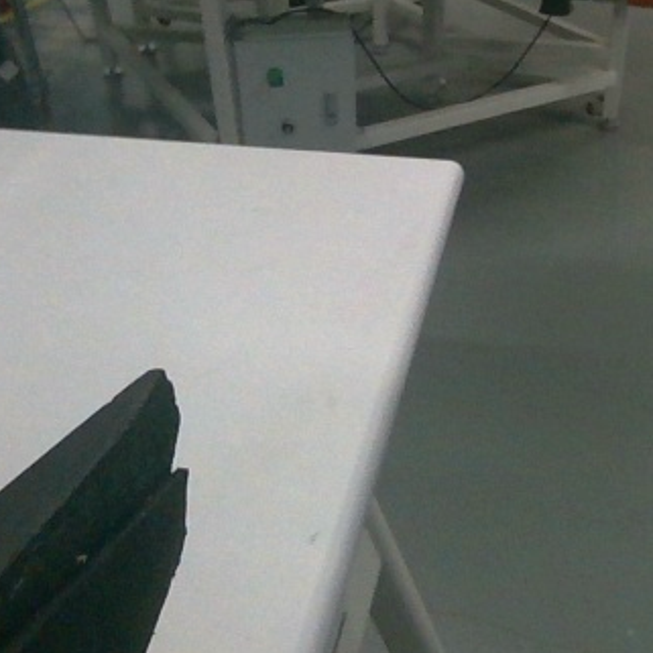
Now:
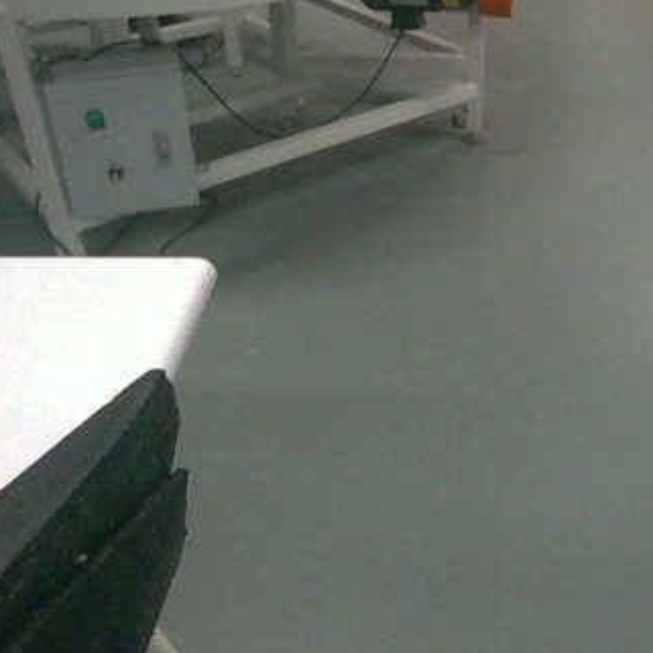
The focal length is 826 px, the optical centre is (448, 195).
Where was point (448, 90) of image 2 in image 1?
[589, 76]
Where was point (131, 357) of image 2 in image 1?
[409, 226]
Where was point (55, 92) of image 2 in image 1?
[243, 50]
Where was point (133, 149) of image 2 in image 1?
[305, 107]
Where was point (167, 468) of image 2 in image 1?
on the gripper
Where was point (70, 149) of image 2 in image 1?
[250, 103]
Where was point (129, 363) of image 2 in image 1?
[408, 230]
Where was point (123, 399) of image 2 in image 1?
on the gripper
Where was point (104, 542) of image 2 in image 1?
on the gripper
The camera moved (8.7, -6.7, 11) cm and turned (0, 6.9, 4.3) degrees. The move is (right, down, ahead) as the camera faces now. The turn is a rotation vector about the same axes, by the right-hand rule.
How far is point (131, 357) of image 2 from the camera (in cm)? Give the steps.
In image 1: (409, 226)
Lens distortion: small
With the camera's turn undone = (409, 226) rotated by (0, -6.9, -4.3) degrees = (311, 233)
Parallax in x = 311 − 131 = 180 px
Pixels from centre = 311 − 448 = -137 px
Depth = (focal length × move right − pixels from centre × move ahead) ÷ parallax = (826 × 8.7 − (-137) × 11) ÷ 180 = (7186.2 − (-1507)) ÷ 180 = 8693.2 ÷ 180 = 48.3 cm
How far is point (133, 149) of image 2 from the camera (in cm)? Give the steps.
In image 1: (305, 107)
Lens distortion: small
With the camera's turn undone = (305, 107) rotated by (0, -6.9, -4.3) degrees = (193, 120)
Parallax in x = 193 − 133 = 60 px
Pixels from centre = 193 − 448 = -255 px
Depth = (focal length × move right − pixels from centre × move ahead) ÷ parallax = (826 × 8.7 − (-255) × 11) ÷ 60 = (7186.2 − (-2805)) ÷ 60 = 9991.2 ÷ 60 = 166.5 cm
